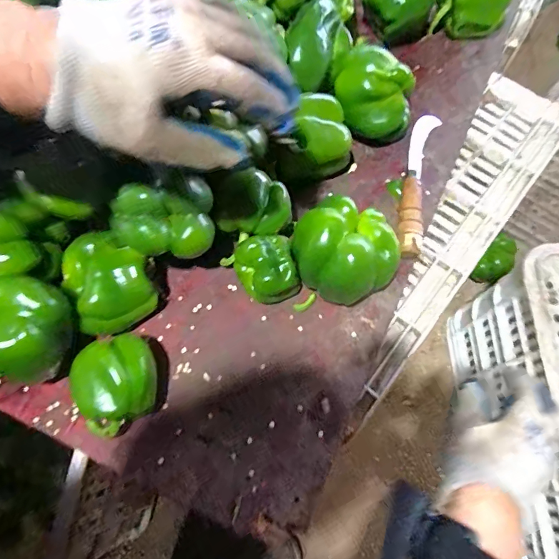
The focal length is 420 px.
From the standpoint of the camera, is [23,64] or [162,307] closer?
[23,64]

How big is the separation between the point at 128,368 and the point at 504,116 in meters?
0.519

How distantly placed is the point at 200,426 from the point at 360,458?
0.410 meters

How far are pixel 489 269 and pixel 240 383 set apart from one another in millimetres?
547

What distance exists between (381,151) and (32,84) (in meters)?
0.355

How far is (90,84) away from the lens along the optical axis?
0.759 feet

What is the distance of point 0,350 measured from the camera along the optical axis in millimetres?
329

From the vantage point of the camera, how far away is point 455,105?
0.499 metres

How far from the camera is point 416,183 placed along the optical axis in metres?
0.437

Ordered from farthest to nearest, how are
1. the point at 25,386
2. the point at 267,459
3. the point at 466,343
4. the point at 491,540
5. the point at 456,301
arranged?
1. the point at 456,301
2. the point at 466,343
3. the point at 25,386
4. the point at 267,459
5. the point at 491,540

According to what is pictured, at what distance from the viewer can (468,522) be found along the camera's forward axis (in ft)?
0.930

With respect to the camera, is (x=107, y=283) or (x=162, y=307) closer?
(x=107, y=283)

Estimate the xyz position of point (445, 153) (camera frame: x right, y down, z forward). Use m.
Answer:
(0.192, -0.144, 0.482)

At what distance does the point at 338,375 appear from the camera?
1.292 feet

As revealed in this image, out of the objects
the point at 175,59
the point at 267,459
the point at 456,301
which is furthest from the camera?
the point at 456,301

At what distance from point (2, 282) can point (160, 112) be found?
218 millimetres

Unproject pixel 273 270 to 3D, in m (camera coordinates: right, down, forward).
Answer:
(-0.005, -0.007, 0.382)

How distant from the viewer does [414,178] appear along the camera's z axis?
17.30 inches

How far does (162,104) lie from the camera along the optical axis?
0.776 feet

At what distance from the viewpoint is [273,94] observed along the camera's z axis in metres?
0.264

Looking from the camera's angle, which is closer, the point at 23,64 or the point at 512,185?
the point at 23,64

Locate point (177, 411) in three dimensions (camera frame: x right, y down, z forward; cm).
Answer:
(-9.4, 12.3, 38.6)

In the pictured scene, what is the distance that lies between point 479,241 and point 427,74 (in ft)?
0.742
